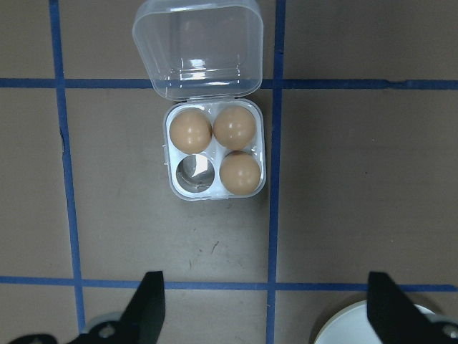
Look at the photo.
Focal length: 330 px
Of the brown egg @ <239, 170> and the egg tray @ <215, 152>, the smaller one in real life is the brown egg.
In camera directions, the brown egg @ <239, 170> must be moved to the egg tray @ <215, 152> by 24 mm to the left, 19 mm up and 22 mm forward.
